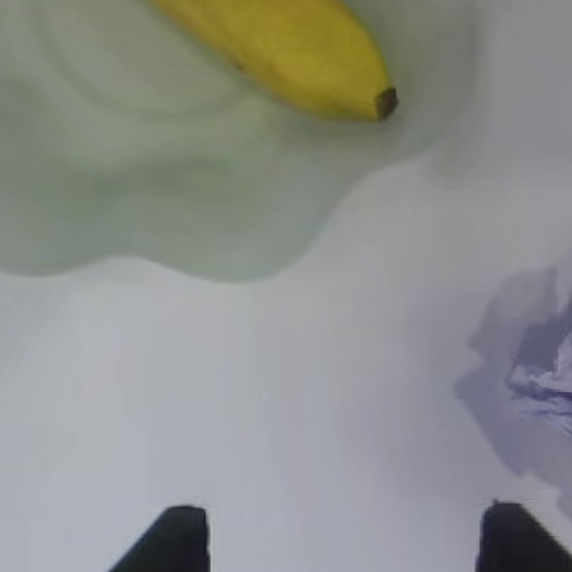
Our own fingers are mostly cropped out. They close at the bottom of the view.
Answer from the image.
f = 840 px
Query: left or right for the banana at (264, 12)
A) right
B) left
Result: B
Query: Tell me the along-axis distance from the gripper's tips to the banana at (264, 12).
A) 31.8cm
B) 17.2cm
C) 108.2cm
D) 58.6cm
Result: B
